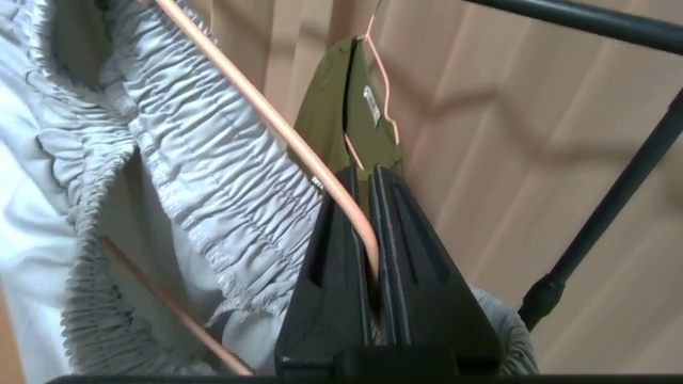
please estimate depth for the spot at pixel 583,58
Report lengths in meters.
Roughly 0.474 m.
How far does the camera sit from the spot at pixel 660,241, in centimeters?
Close to 54.2 cm.
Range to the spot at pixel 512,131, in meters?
0.563 m, roughly.
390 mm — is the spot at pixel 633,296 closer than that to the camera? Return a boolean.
False
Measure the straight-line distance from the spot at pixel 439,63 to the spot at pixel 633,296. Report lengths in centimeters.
52.5 cm or so.
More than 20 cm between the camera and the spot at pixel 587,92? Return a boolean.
True
